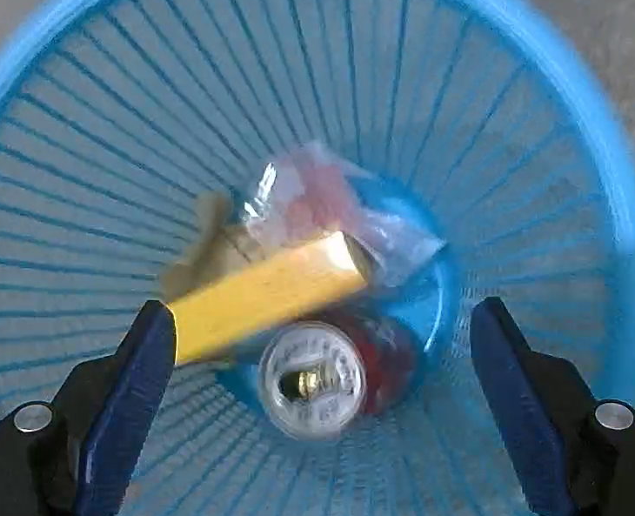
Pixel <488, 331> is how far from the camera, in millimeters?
~108 mm
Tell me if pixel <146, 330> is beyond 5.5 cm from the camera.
yes
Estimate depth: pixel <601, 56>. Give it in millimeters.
~350 mm
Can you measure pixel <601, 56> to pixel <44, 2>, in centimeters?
~49.9 cm
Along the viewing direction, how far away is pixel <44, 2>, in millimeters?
~422 mm
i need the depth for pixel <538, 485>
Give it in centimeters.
~7.7 cm
